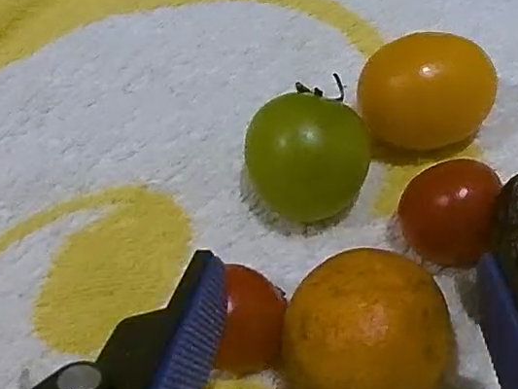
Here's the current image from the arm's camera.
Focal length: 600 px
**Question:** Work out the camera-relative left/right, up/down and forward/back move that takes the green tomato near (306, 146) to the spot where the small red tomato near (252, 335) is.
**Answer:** 0.011 m to the left / 0.041 m down / 0.027 m back

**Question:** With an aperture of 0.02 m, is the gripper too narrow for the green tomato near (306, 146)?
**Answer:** Yep

